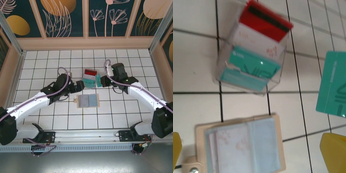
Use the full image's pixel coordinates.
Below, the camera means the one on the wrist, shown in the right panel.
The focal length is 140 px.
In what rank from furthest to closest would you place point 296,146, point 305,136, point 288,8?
point 288,8, point 305,136, point 296,146

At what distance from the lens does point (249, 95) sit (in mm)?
265

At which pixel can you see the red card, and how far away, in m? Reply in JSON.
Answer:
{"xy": [265, 20], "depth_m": 0.234}

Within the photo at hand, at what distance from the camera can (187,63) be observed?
21.2 cm

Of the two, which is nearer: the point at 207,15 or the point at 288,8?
the point at 207,15

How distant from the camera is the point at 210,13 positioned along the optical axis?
25.2cm

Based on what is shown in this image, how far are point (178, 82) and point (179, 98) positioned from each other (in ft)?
0.080

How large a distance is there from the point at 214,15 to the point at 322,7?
1.349 feet

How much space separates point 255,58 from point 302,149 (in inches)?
8.89

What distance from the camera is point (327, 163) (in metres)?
0.091

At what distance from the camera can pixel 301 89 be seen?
0.353 meters

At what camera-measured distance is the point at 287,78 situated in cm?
33.4

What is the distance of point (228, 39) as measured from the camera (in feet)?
0.770

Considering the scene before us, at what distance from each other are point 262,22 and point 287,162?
0.873 feet

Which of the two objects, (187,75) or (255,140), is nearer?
(187,75)

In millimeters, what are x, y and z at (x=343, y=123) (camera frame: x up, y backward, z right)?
(-108, -431, 244)

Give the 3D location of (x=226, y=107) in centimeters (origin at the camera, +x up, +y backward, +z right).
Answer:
(-3.5, -23.6, -5.5)

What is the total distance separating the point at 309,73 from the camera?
385mm
